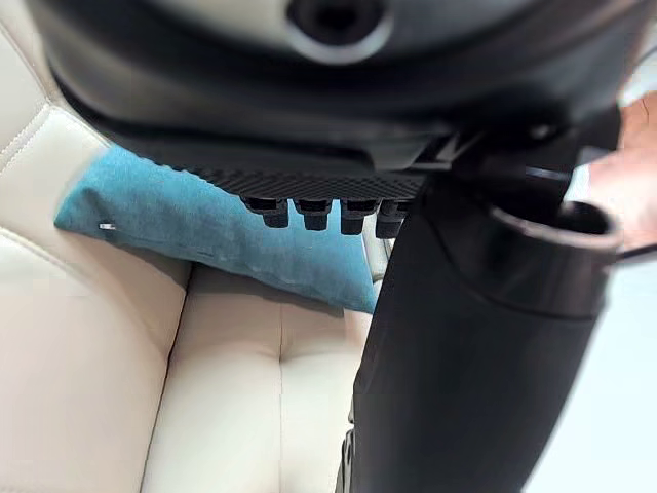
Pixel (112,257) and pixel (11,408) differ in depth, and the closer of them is pixel (11,408).
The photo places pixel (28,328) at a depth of 0.277 metres.
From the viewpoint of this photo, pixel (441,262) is 0.055 metres away.
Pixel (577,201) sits 0.054 metres from the camera.
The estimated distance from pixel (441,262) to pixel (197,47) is 0.050 metres.
